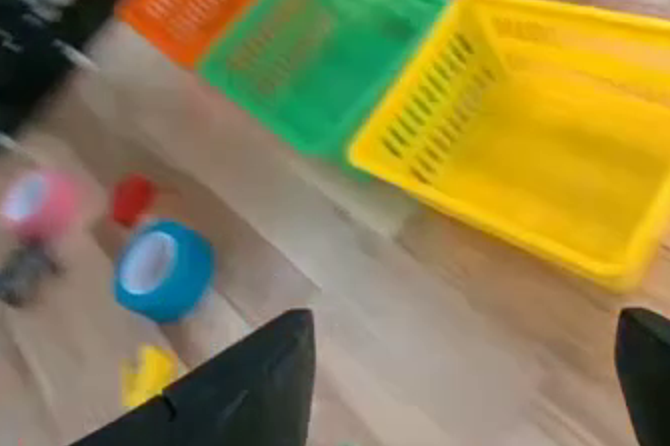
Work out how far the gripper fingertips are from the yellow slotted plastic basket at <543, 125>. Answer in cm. 25.1 centimeters.
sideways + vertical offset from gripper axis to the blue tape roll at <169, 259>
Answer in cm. 16.7 centimeters to the left; 10.9 centimeters down.
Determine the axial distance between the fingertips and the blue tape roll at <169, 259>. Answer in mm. 276 millimeters.
